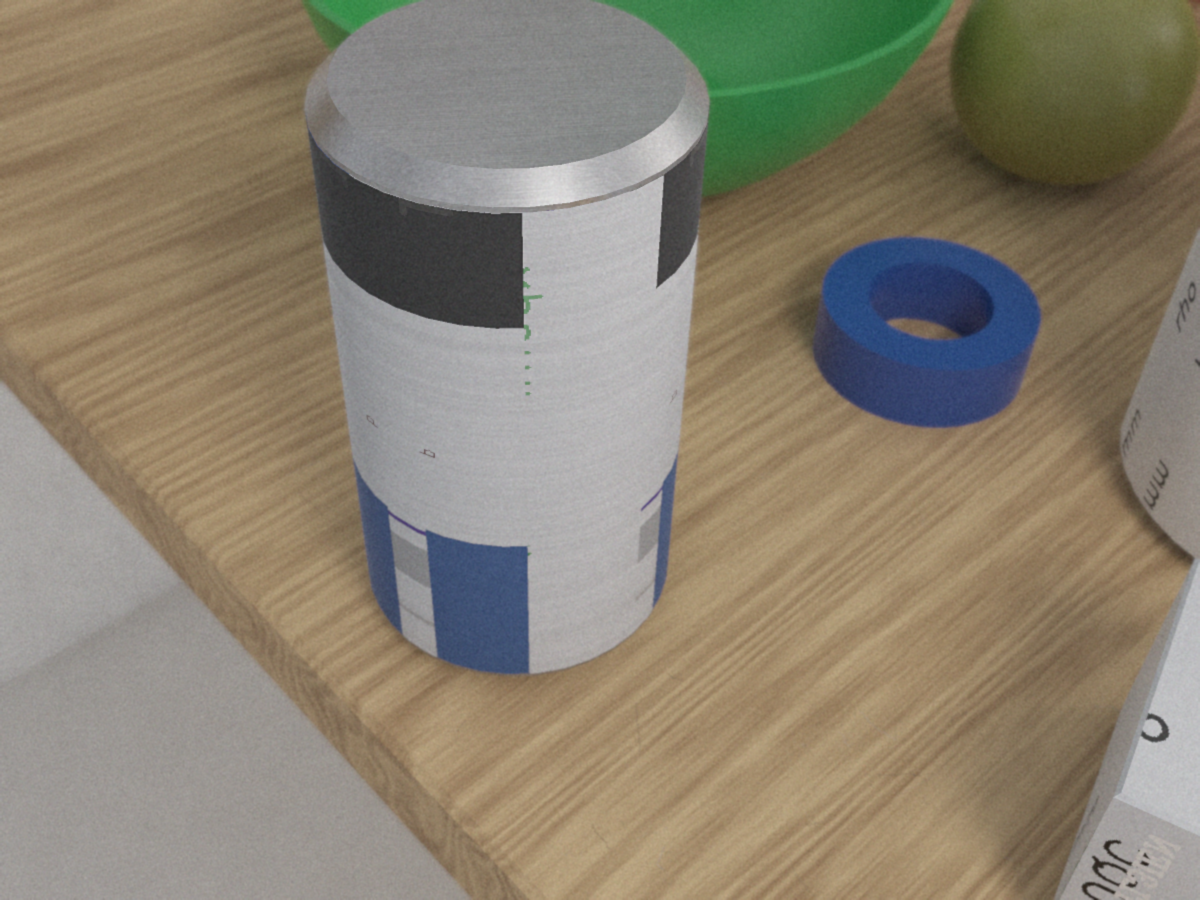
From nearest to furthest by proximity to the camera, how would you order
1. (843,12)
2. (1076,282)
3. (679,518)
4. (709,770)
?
(709,770), (679,518), (1076,282), (843,12)

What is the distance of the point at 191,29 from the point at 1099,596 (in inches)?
14.13

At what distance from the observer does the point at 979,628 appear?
11.75 inches

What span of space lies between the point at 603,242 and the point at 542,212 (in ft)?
0.040

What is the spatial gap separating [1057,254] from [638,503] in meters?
0.199

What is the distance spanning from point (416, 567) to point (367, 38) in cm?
9.8

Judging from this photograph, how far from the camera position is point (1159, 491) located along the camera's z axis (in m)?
0.311

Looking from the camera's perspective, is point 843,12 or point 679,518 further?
point 843,12

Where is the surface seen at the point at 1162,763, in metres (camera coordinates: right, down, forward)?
(0.090, 0.050, 0.219)

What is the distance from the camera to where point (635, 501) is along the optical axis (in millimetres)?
259

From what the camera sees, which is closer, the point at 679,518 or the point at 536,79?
the point at 536,79

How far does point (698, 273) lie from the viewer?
1.273ft

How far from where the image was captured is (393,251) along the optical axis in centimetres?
21.3

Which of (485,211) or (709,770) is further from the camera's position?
(709,770)

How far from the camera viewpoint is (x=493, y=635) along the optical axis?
272 mm

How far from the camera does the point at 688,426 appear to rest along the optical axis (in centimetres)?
34.2

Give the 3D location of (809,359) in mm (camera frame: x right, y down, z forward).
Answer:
(55, -24, 362)

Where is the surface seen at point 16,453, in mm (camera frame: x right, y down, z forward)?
(-508, 3, 1196)

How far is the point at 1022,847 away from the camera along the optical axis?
0.260 metres

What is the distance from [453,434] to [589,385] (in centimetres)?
2.5

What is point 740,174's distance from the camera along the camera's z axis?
14.55 inches

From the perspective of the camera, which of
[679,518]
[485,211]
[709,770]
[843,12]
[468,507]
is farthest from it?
[843,12]

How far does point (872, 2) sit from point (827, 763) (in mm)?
263
